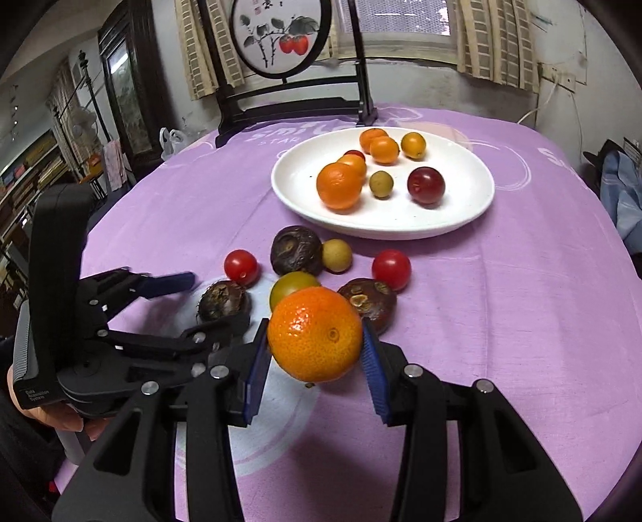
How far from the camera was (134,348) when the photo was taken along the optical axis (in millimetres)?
95

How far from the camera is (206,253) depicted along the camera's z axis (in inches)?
9.43

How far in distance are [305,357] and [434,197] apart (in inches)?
7.70

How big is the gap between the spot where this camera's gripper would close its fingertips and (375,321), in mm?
35

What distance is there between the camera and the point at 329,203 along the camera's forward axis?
0.760 ft

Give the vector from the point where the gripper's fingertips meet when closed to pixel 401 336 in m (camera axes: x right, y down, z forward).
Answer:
(0.054, 0.013, 0.023)

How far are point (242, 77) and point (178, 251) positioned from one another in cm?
112.9

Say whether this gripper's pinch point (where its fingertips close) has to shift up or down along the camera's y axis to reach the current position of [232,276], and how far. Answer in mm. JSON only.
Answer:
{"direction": "up", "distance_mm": 25}

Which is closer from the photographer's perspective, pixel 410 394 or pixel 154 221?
pixel 410 394

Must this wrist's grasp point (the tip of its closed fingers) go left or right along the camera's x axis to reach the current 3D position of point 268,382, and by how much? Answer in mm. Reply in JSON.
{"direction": "left", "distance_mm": 33}

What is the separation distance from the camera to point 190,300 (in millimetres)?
201

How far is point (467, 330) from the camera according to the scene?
0.468ft

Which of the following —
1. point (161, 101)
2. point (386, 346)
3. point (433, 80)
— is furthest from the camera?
point (161, 101)

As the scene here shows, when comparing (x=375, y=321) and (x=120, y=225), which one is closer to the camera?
(x=375, y=321)

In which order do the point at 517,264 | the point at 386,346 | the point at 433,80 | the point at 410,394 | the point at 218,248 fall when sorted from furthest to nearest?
the point at 433,80
the point at 218,248
the point at 517,264
the point at 386,346
the point at 410,394

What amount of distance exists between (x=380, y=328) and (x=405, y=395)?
2.91 inches

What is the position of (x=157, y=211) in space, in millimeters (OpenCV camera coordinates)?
(-257, -82, 328)

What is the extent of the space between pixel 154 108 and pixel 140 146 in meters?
0.372

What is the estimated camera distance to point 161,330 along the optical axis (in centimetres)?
18.2

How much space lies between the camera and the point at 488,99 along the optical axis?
0.664m

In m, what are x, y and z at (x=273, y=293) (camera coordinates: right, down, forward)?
(-0.029, 0.020, 0.157)

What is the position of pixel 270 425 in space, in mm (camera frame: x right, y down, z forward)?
(-29, 98, 124)

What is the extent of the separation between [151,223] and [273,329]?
32.0 cm

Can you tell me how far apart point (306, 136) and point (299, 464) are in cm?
46.2

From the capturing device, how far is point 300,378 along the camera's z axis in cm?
9.9

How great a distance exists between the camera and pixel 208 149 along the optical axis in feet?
1.634
